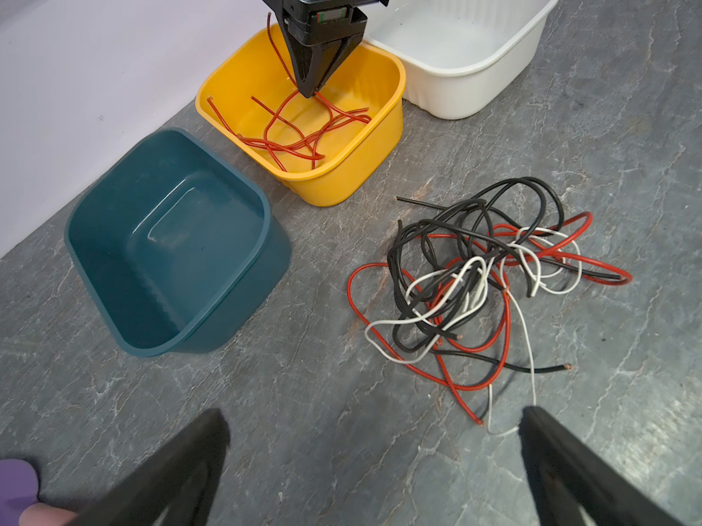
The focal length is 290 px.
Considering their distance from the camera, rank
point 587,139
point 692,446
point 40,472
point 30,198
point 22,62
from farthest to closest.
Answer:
point 30,198
point 22,62
point 40,472
point 587,139
point 692,446

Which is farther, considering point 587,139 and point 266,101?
point 266,101

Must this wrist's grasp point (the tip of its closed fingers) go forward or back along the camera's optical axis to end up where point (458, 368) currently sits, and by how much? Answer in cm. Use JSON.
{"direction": "forward", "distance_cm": 13.3}

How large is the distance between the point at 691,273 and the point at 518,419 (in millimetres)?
163

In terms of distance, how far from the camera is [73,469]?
0.295 metres

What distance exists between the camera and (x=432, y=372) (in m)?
0.232

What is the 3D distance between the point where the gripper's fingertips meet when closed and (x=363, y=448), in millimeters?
156

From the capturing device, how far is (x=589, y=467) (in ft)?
0.218

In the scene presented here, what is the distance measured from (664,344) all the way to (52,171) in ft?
2.458

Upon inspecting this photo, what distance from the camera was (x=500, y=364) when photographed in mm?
214

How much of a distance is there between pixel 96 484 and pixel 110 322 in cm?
14.4

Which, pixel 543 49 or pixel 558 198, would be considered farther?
pixel 543 49

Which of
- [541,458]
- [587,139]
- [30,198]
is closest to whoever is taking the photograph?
[541,458]

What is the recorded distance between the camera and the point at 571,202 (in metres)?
0.249

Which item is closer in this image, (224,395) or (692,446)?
(692,446)

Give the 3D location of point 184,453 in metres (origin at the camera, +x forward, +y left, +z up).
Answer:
(0.078, 0.042, -0.045)

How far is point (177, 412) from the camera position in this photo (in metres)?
0.285

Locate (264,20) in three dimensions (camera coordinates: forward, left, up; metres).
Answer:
(0.521, 0.149, 0.396)

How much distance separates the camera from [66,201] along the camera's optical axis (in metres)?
0.505

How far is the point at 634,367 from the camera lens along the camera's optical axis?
194mm

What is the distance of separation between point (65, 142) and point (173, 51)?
0.673ft

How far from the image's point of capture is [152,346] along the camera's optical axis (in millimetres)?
259

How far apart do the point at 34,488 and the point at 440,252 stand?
0.430m

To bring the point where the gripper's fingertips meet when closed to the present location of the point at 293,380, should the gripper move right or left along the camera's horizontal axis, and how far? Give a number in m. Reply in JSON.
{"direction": "left", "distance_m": 0.054}

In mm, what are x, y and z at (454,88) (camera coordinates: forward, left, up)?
(276, -100, 156)

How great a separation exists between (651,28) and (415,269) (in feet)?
1.160

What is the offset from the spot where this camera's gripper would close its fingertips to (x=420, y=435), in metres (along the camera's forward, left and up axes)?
(0.124, -0.047, -0.070)
